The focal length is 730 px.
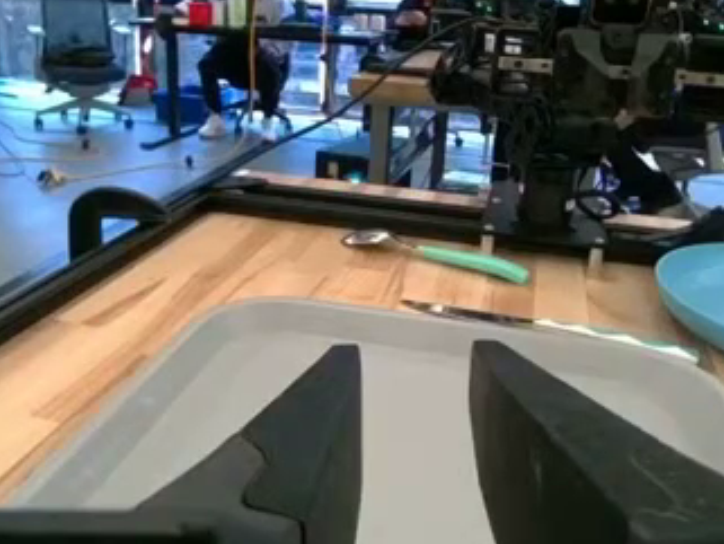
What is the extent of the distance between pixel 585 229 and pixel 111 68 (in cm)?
426.2

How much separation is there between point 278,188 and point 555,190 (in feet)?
1.11

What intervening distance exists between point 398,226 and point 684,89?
335mm

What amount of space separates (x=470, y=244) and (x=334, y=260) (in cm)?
15.5

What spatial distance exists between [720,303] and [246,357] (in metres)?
0.41

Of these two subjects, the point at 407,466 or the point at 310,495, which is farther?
the point at 407,466

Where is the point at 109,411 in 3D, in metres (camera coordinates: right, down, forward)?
(-0.142, 0.078, 0.412)

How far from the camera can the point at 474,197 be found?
893mm

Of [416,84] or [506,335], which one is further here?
[416,84]

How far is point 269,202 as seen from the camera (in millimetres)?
843

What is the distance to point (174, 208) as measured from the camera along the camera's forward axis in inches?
30.15

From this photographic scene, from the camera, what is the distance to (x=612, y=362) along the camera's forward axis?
507 millimetres

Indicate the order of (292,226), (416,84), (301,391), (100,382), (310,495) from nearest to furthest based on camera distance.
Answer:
(310,495) → (301,391) → (100,382) → (292,226) → (416,84)

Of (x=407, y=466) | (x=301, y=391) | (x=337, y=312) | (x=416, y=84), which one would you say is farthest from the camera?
(x=416, y=84)

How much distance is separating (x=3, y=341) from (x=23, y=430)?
0.387ft

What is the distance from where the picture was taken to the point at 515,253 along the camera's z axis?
757mm

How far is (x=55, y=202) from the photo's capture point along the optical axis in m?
3.63

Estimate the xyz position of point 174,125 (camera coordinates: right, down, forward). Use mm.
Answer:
(-1140, -896, 4415)

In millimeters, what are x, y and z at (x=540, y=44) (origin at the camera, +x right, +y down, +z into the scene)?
(145, -186, 590)

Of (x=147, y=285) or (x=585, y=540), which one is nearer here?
(x=585, y=540)

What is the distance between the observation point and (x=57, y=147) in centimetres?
439.0

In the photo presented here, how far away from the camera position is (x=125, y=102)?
15.892ft

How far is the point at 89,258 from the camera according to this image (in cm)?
64.0
